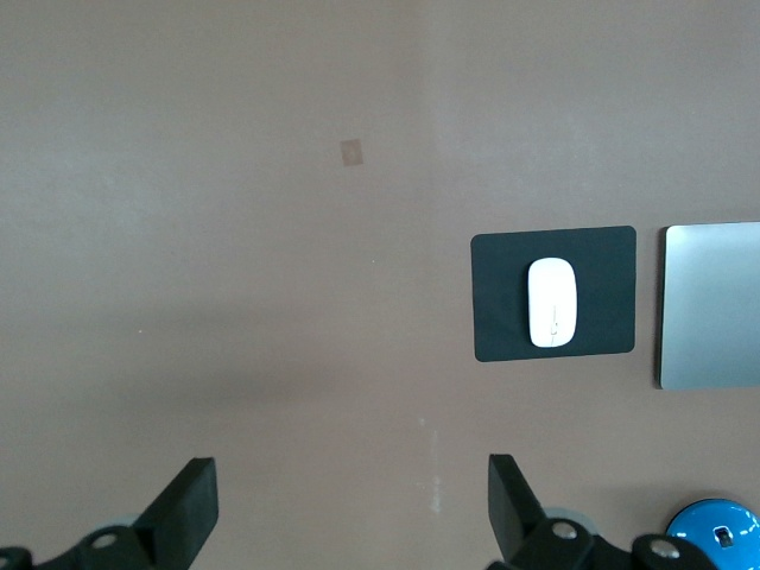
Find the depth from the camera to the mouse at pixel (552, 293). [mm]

568 mm

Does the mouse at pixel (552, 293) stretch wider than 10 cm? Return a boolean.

false

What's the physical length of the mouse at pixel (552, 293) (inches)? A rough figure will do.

4 in

